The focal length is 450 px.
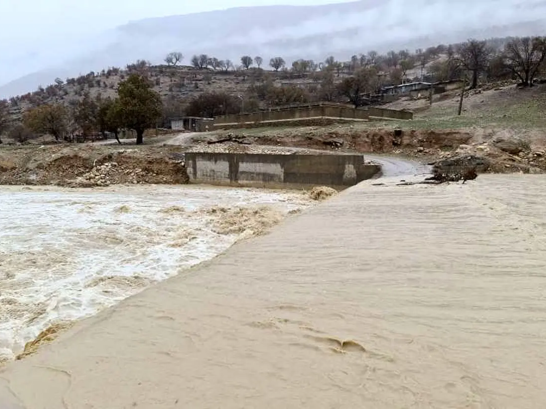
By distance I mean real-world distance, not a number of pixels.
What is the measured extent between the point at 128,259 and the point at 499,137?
21050 millimetres

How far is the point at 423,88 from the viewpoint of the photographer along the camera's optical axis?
74.0m

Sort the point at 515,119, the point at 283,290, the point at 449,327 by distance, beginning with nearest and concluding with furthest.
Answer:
the point at 449,327 < the point at 283,290 < the point at 515,119

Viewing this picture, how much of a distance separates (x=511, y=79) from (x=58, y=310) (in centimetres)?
7186

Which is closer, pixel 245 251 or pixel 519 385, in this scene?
pixel 519 385

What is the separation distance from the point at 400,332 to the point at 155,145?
1198 inches

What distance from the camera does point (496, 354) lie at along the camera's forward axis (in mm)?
3469

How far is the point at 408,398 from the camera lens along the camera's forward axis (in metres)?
2.98

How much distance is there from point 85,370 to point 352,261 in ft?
12.8

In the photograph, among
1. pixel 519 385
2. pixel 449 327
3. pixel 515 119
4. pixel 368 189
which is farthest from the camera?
pixel 515 119

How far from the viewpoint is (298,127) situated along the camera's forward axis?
3355 centimetres

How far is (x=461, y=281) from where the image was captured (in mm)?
5194

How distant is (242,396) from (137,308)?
2.43 meters

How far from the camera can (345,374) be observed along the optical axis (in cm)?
336

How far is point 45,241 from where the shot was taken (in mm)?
9975

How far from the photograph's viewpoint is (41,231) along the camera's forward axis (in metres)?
11.1

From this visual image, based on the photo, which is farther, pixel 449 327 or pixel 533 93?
pixel 533 93

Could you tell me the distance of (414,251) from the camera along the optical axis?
666 cm

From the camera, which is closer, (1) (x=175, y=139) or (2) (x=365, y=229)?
(2) (x=365, y=229)

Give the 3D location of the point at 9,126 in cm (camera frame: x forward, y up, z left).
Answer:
(6636, 1157, 3892)

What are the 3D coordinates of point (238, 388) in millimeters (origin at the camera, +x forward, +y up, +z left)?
(3280, -1350, 256)

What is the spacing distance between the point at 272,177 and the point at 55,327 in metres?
18.2

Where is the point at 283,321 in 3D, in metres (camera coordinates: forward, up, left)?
(4.45, -1.16, -0.10)
